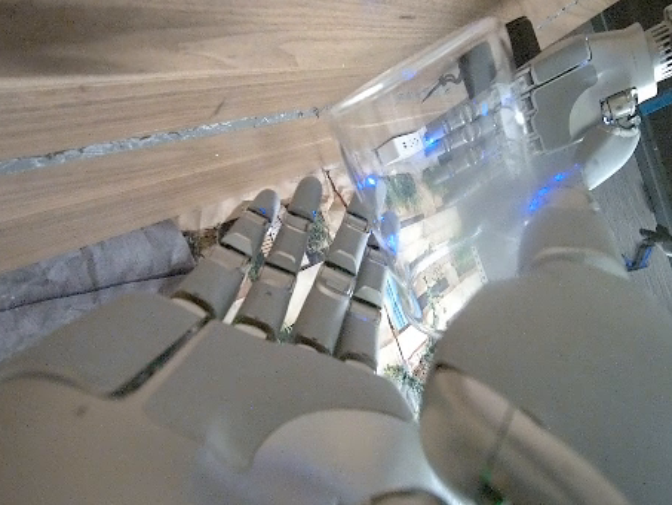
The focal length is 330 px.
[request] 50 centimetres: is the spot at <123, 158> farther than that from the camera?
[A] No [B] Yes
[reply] [A] No
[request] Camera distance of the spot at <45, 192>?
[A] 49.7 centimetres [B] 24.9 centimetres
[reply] [B] 24.9 centimetres
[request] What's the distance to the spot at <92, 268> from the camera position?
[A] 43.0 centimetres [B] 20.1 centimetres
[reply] [A] 43.0 centimetres
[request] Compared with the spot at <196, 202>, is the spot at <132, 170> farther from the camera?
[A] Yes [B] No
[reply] [B] No
